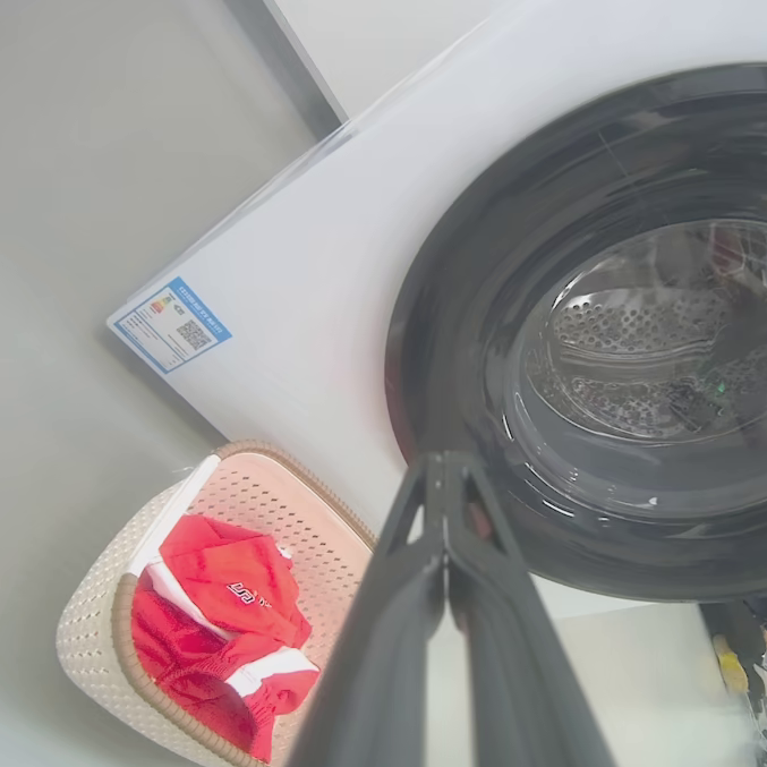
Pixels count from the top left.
Query: What's the spatial distance between the basket at pixel (249,486) and the blue-edged label at pixel (173,327)? No need to be exact.
Result: roughly 17 cm
Query: Would a 9 cm slot accommodate the blue-edged label at pixel (173,327) widthwise? (Y/N)
Result: Y
Query: Please tell me the depth of the basket as seen from the camera. No need to be exact.
Result: 54 cm, roughly.
Query: I want to know how far the blue-edged label at pixel (173,327) is from the camera. No need to be exact.
Result: The camera is 52 cm from the blue-edged label at pixel (173,327).
